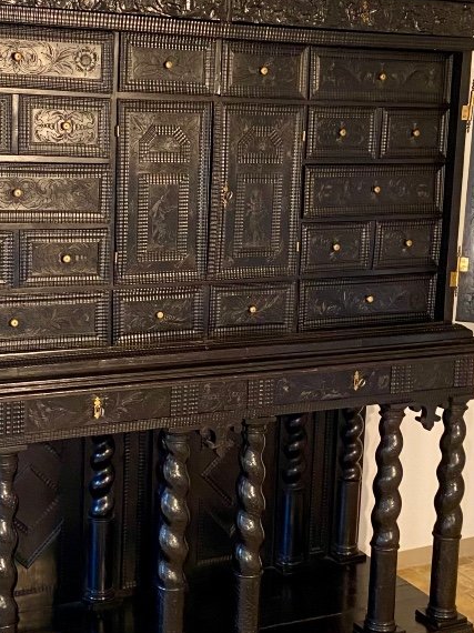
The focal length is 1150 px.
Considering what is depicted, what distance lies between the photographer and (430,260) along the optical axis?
307 cm

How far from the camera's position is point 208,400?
2732 mm

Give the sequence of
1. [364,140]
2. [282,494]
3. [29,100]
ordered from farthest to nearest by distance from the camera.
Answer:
[282,494] → [364,140] → [29,100]

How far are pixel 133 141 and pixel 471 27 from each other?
0.99 m

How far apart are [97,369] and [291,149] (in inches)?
28.3

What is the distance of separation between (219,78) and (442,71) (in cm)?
67

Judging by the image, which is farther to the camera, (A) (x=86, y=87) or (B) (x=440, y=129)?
(B) (x=440, y=129)

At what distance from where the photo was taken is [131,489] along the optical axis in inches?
126

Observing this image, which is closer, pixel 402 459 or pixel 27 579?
pixel 27 579

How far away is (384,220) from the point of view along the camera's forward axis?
117 inches

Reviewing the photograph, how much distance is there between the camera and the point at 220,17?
2605mm

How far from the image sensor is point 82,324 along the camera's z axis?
2590 millimetres

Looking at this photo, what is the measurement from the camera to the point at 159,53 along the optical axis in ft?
8.44

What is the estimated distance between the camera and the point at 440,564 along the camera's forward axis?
322cm

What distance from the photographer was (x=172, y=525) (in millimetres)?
2744

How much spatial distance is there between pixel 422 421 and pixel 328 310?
45cm

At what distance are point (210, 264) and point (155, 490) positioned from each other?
824mm

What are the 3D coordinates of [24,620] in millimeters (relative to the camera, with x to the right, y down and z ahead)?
(-572, 818, 3096)

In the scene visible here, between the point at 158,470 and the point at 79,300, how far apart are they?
0.75 meters

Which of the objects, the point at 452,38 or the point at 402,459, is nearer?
the point at 452,38

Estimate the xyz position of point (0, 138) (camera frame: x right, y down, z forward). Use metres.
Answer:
(-0.50, -0.38, 2.42)

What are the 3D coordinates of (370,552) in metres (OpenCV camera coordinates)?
(0.39, 0.69, 3.39)

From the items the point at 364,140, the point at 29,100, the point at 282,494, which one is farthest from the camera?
the point at 282,494
